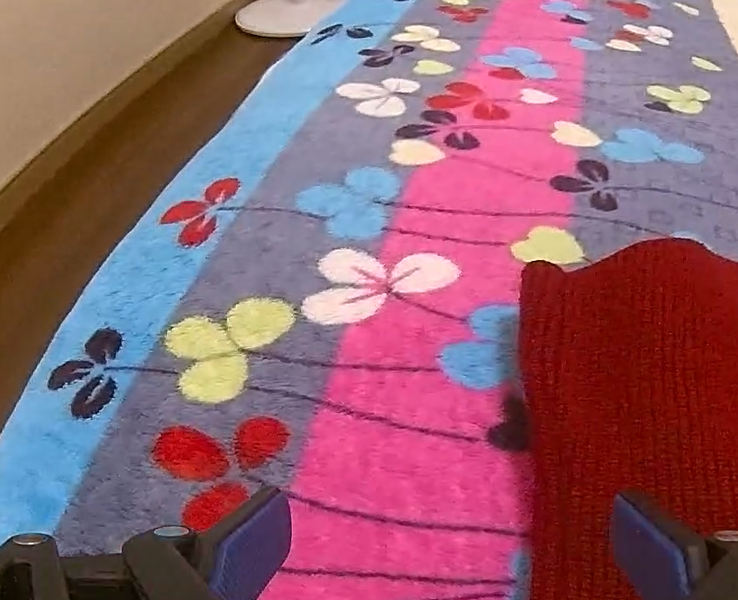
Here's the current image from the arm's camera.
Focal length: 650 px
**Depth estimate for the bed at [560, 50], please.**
About 62.9 cm from the camera.

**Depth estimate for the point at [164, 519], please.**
About 24.5 cm from the camera.

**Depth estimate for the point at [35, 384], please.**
About 30.8 cm from the camera.

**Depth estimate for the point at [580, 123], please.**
About 50.3 cm from the camera.

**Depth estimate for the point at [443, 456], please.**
About 27.0 cm from the camera.

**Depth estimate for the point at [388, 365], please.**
About 30.7 cm from the camera.

